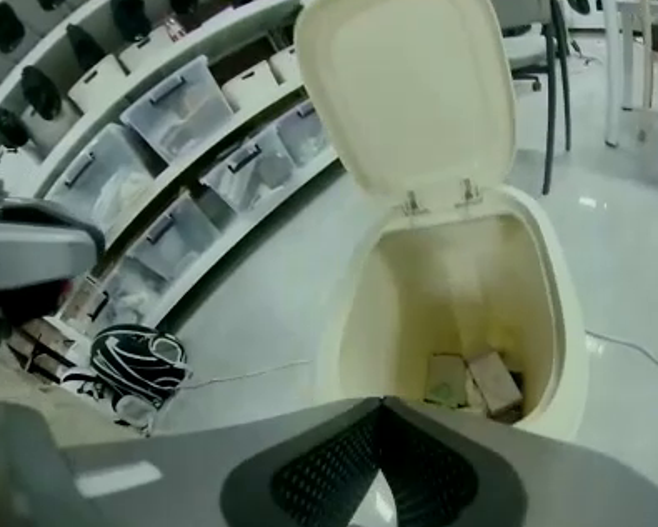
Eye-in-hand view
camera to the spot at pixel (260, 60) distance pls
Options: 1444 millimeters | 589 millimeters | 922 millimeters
1444 millimeters
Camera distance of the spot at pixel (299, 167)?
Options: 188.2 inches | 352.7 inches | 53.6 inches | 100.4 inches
53.6 inches
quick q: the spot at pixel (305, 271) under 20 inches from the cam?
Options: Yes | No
No
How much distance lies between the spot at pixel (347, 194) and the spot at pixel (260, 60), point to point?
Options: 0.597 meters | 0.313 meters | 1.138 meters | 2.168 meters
1.138 meters
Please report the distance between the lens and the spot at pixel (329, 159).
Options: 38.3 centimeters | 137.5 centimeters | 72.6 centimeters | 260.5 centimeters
137.5 centimeters
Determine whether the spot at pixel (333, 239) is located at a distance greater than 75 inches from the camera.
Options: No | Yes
No
